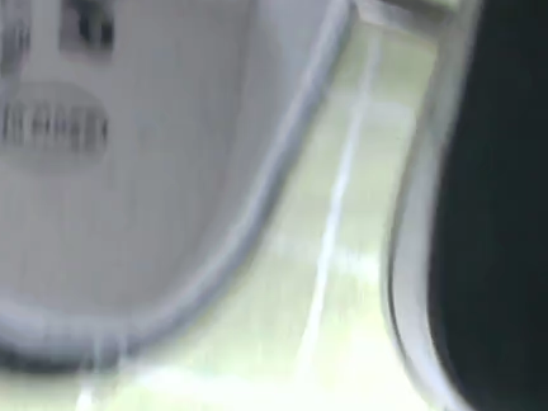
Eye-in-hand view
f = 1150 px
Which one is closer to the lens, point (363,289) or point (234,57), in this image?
point (234,57)
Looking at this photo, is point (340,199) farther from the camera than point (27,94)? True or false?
true
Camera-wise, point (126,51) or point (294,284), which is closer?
point (126,51)
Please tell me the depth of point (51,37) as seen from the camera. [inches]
7.1 inches
